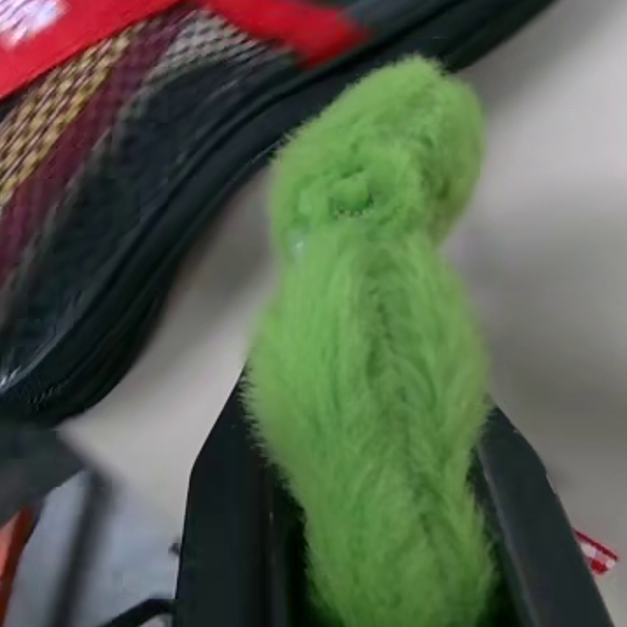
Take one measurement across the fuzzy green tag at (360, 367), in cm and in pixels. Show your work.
True size ≈ 2.3 cm
Edge pixels: (246, 371), (488, 363)
Size in pixels = √((488 - 246)² + (371 - 363)²) = 242 px
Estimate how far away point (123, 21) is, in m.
0.168
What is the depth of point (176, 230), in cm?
15.5
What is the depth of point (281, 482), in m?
0.063
